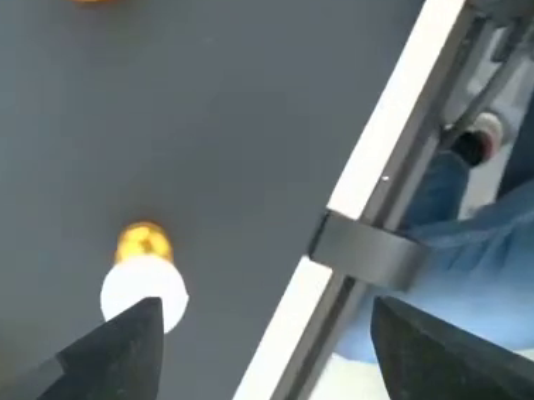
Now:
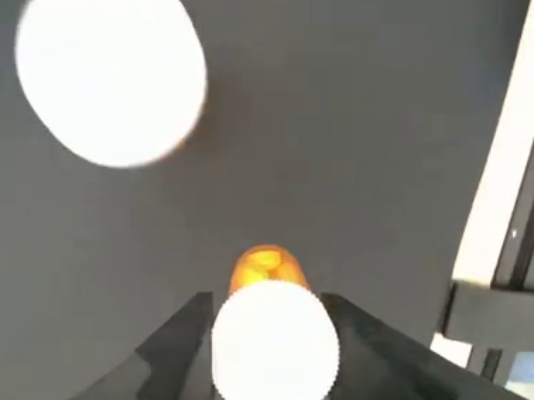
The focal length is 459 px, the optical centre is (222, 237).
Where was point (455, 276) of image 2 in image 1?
[329, 206]
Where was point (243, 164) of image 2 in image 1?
[161, 54]
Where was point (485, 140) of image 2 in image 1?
[378, 89]
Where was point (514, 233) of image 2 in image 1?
[385, 179]
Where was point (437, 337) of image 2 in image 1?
[304, 259]
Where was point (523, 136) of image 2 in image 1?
[409, 94]
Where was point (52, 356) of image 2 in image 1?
out of view
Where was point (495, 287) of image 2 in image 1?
[361, 222]
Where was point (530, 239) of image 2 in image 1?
[397, 188]
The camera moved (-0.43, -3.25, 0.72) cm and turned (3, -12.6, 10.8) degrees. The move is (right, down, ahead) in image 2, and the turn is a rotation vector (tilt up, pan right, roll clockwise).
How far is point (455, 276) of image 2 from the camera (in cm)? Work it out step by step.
In image 1: (329, 206)
Lens distortion: small
Without the rotation = (329, 206) rotated by (-3, 12.6, -10.8) degrees = (436, 198)
Disparity in y = 198 − 276 = -78 px
Pixels from centre = 198 − 237 = -39 px
Depth = (focal length × move down − pixels from centre × move ahead) ÷ disparity = (459 × (-3.25) − (-39) × 0.72) ÷ (-78) = (-1491.75 − (-28.08)) ÷ (-78) = -1463.67 ÷ (-78) = 18.8 cm
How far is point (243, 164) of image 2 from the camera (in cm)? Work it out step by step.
In image 1: (161, 54)
Lens distortion: small
Without the rotation = (161, 54) rotated by (-3, 12.6, -10.8) degrees = (232, 88)
Disparity in y = 88 − 164 = -76 px
Pixels from centre = 88 − 237 = -149 px
Depth = (focal length × move down − pixels from centre × move ahead) ÷ disparity = (459 × (-3.25) − (-149) × 0.72) ÷ (-76) = (-1491.75 − (-107.28)) ÷ (-76) = -1384.47 ÷ (-76) = 18.2 cm
